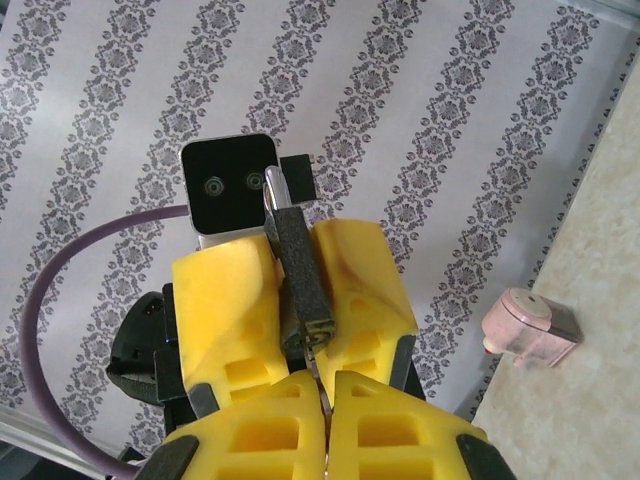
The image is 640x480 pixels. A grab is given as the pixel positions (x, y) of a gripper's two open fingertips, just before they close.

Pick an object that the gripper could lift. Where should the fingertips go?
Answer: [[501, 358], [536, 290]]

